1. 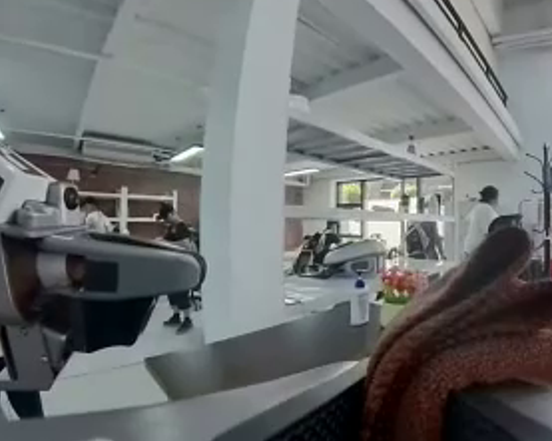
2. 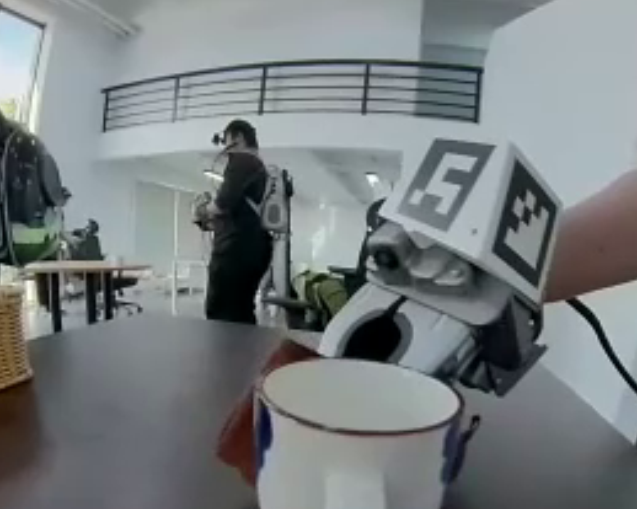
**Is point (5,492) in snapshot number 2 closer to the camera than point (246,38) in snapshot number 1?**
yes

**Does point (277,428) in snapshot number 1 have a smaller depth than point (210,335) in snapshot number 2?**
yes

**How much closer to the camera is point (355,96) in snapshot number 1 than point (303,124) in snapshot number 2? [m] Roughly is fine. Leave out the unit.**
1.8

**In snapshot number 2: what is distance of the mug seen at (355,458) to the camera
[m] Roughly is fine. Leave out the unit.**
0.1

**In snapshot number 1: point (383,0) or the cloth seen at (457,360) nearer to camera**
cloth seen at (457,360)

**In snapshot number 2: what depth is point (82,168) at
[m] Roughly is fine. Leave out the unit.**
5.3

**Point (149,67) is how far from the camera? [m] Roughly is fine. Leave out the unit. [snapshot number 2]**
5.5

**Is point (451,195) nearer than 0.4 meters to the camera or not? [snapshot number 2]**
yes

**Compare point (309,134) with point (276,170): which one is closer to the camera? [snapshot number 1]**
point (276,170)

